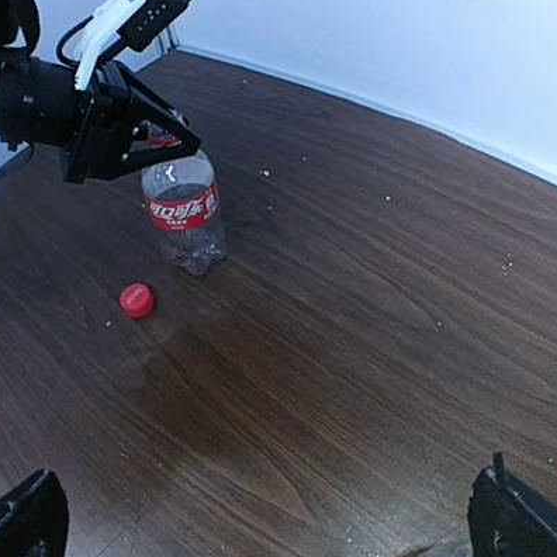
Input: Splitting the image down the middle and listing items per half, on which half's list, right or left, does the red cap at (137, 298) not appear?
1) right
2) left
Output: 1) right
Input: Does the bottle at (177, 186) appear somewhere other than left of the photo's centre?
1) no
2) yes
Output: 1) no
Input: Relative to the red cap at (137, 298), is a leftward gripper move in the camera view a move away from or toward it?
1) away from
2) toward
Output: 2) toward
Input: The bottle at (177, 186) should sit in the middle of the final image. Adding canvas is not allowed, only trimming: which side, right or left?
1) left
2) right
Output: 2) right
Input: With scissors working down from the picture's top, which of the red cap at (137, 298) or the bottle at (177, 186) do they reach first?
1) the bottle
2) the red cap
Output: 1) the bottle
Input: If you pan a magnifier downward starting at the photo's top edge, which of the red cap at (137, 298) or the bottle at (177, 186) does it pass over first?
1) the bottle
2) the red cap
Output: 1) the bottle
